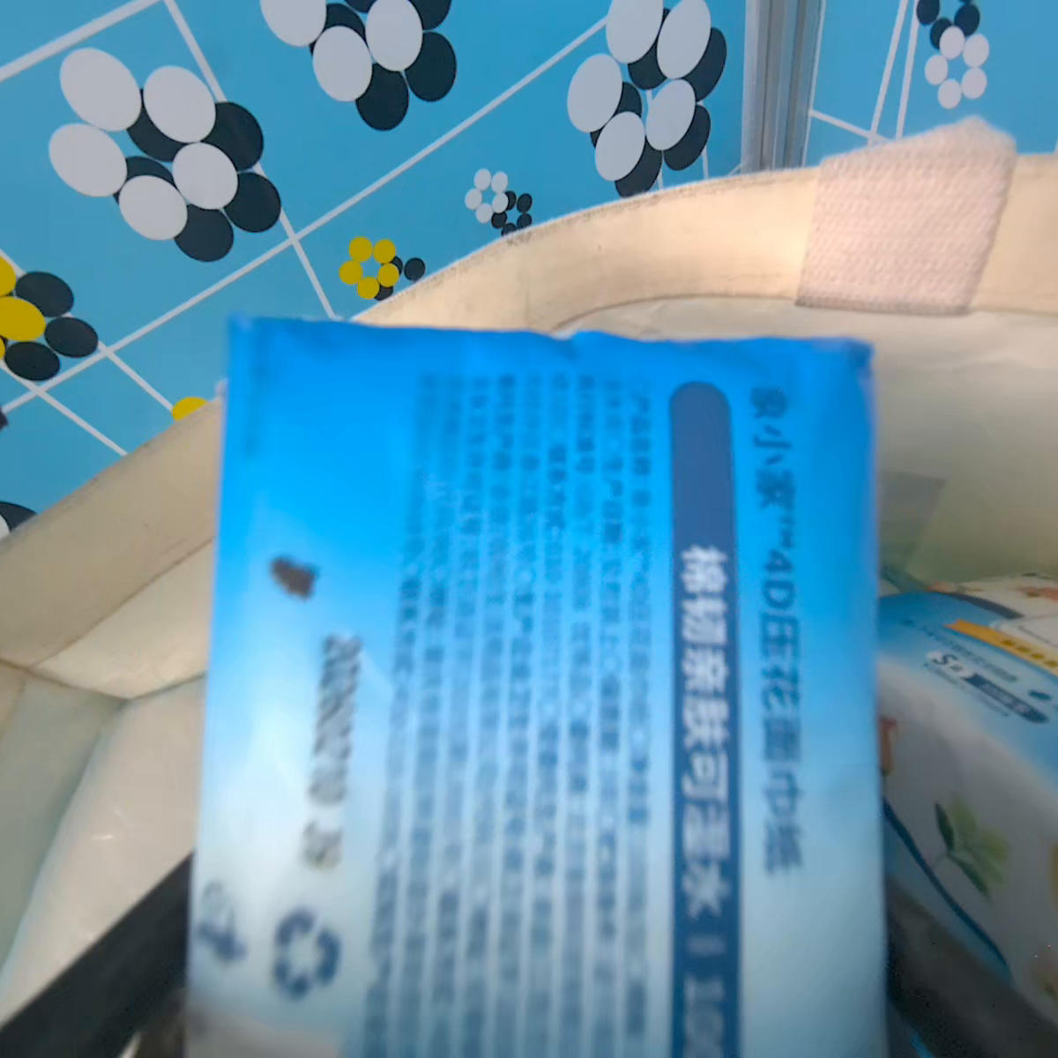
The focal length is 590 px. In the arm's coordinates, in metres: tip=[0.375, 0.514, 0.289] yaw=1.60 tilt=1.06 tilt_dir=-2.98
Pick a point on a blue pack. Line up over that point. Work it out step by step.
Blue pack: pixel (541, 686)
Going straight down, the gripper lands at: (508, 854)
Gap right in the picture ≈ 0.014 m
Gap up in the picture ≈ 0.011 m
Picture right, in the arm's axes = (cos(yaw), sin(yaw)) = (cos(1.60), sin(1.60)) = (-0.029, 1.000)
Picture up, in the arm's axes = (-sin(yaw), cos(yaw)) = (-1.000, -0.029)
Move = gap right × picture right + gap up × picture up = 0.014 × (-0.029, 1.000) + 0.011 × (-1.000, -0.029) = (-0.011, 0.014) m
Target = tip + move = (0.375, 0.514) + (-0.011, 0.014) = (0.364, 0.528) m
Length of the move = √((-0.011)² + 0.014²) = 0.018 m
Lined up to begin with (within 0.02 m)? 0.018 < 0.02, so yes
